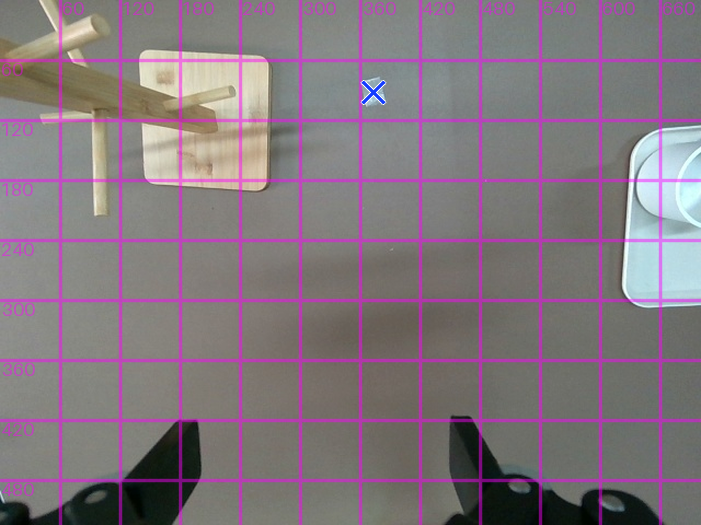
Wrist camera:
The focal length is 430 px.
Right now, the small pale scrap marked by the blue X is 0.440 m from the gripper tips.
